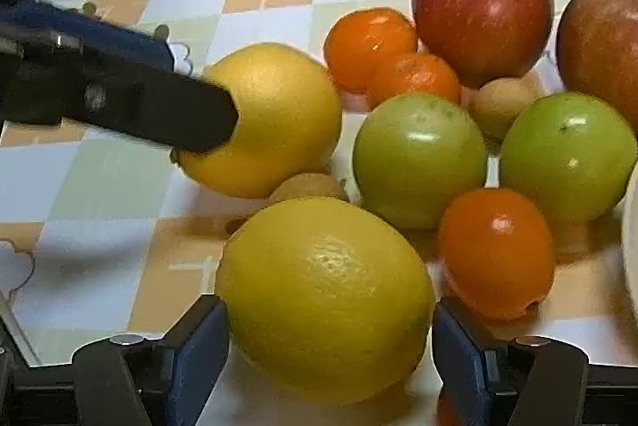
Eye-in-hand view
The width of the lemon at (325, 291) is 2.1 in.
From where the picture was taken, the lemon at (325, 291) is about 5.3 in away.
